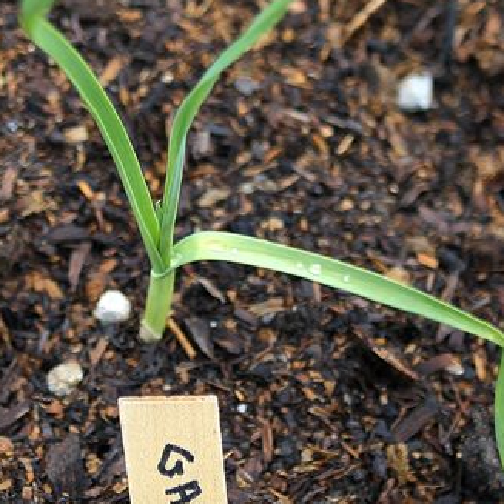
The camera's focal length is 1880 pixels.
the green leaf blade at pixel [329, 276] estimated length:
85 mm
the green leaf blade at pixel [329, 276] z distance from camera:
474 mm
